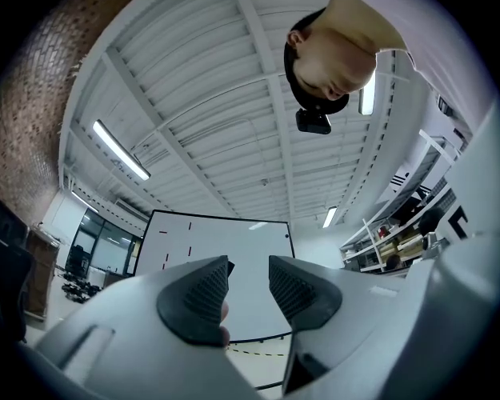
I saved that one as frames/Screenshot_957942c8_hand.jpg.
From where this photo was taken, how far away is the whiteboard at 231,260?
0.80 meters.

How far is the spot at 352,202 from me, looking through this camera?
3.32 meters, roughly.

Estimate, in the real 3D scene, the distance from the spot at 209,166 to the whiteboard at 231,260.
Around 1.71 meters, point to point.

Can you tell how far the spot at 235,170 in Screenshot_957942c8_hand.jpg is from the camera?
It's 2.15 meters away.

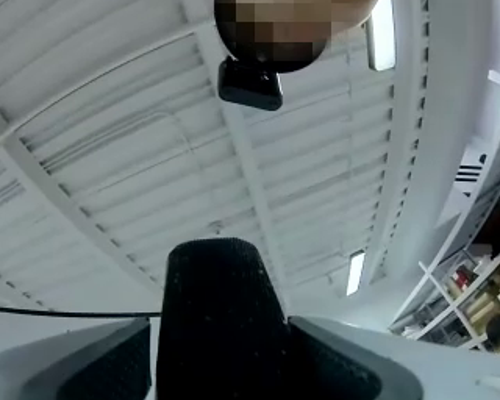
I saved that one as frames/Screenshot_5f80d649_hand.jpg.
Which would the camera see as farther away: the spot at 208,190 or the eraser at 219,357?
The spot at 208,190, by depth.

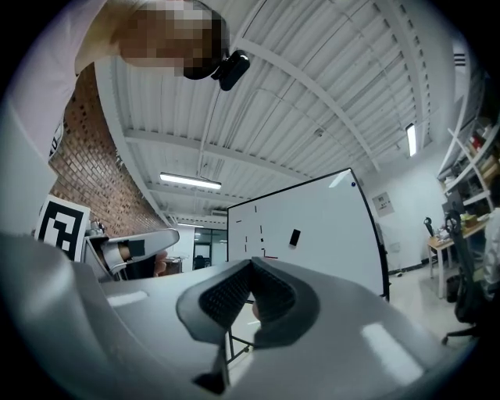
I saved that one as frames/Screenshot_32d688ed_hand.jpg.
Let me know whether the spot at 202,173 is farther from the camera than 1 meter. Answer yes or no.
Yes

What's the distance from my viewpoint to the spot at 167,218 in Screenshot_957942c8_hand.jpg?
Around 0.86 meters.

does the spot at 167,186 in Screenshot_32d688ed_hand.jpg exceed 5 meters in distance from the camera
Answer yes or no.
No

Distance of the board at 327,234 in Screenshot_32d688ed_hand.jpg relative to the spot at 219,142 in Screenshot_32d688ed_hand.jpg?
Roughly 1.99 meters.

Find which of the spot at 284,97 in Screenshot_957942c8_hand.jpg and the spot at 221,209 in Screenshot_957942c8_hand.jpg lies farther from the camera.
I think the spot at 221,209 in Screenshot_957942c8_hand.jpg.

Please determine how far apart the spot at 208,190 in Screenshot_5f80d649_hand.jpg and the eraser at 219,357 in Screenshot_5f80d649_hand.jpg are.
Somewhere around 2.04 meters.

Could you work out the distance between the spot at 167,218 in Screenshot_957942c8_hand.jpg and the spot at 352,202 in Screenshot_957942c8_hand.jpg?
Close to 4.74 meters.

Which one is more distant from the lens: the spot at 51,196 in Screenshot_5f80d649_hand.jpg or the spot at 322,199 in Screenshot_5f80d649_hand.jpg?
I'd go with the spot at 322,199 in Screenshot_5f80d649_hand.jpg.

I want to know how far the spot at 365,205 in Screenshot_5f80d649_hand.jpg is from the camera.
It's about 2.99 meters away.

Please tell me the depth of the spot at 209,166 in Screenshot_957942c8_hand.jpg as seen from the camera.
Depth: 2.03 meters.

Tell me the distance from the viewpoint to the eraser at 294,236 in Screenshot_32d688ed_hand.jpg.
Looks like 0.79 meters.

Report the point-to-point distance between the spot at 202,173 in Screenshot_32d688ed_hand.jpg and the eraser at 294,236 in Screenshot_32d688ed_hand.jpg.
2.45 meters

